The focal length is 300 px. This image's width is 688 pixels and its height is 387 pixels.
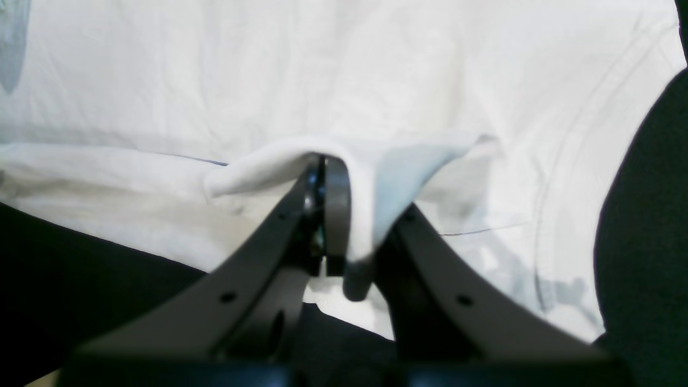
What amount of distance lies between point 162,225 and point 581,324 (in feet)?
1.064

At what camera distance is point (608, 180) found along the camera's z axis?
0.153 m

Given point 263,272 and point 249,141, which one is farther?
point 249,141

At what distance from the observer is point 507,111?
0.162 m

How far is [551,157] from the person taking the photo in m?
0.159

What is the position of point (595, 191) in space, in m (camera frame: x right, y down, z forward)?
(0.133, -0.001, 0.155)

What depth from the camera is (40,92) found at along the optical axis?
0.961ft

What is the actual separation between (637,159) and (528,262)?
74mm

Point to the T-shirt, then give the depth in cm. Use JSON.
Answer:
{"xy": [375, 97], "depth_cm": 18.3}

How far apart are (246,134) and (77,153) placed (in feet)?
0.631

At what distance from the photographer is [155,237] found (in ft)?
0.899

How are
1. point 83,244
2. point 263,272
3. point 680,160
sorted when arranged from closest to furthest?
point 263,272 → point 680,160 → point 83,244

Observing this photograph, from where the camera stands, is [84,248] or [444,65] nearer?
[444,65]

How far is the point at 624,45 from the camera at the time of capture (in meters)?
0.140

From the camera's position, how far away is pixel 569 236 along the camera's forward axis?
163 millimetres

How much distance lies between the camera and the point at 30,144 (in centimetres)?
30.7

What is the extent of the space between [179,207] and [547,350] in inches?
10.85

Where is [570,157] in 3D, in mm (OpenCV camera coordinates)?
(120, -20, 156)
